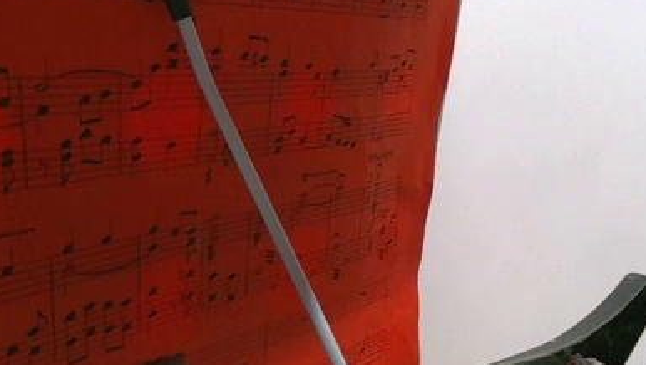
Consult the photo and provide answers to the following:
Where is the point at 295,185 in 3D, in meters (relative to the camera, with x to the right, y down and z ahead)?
(-0.007, 0.001, 0.193)

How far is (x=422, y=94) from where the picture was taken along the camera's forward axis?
0.736ft

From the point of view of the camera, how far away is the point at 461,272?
2.234ft

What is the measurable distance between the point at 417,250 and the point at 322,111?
7.8cm

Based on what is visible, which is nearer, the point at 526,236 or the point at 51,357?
the point at 51,357

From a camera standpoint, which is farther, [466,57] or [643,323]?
[466,57]

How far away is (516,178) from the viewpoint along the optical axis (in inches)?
25.02

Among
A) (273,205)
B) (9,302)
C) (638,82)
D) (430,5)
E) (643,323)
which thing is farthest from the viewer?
(638,82)

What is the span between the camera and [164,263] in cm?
16.8

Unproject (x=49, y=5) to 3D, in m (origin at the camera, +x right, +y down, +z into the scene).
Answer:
(-0.047, -0.030, 0.134)

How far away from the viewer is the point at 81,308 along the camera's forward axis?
154 mm

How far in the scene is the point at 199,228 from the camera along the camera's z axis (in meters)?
0.17

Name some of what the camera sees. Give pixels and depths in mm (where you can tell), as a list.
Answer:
- wire page holder (273, 220)
- pages (29, 178): 139 mm

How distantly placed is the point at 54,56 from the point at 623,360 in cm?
23.6

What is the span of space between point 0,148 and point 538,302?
58.0cm

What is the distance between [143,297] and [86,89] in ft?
0.16

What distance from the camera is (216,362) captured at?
0.620 feet

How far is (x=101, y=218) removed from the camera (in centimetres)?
15.2
